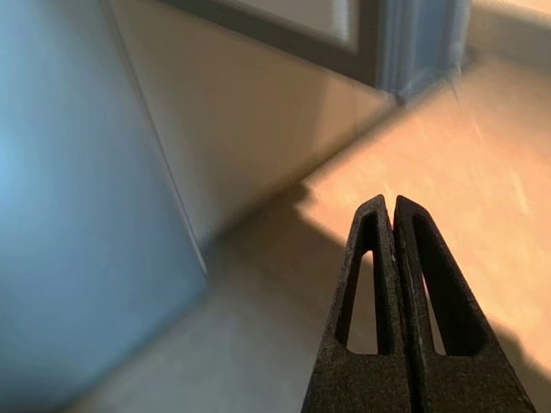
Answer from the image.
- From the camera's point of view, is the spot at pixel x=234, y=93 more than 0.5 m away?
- Yes.
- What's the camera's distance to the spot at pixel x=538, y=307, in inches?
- 41.1 in.
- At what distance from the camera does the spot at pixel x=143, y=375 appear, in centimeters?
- 108.7 cm.
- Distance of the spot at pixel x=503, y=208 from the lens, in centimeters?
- 127.6 cm.
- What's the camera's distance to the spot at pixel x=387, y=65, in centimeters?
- 31.4 cm.
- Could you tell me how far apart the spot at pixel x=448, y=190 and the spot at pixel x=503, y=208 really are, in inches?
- 6.5 in.
